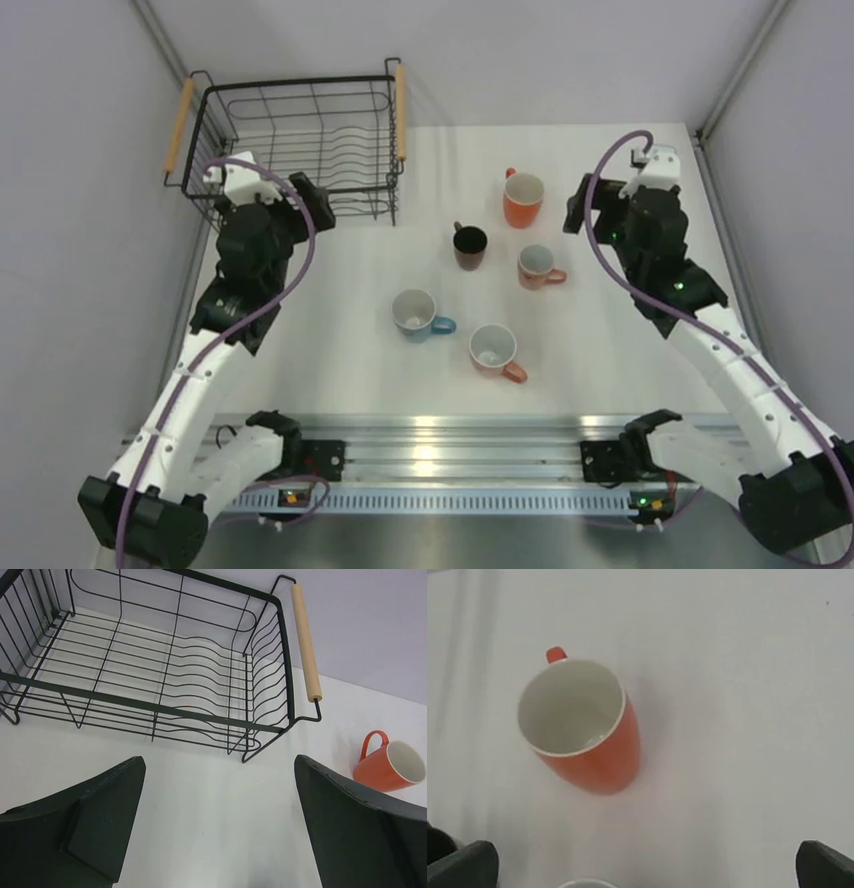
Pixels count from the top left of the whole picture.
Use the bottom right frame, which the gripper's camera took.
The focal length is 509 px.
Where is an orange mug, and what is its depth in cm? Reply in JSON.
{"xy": [584, 727], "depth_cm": 42.5}
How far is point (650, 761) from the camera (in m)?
0.45
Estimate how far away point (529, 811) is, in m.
0.45
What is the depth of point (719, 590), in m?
0.51
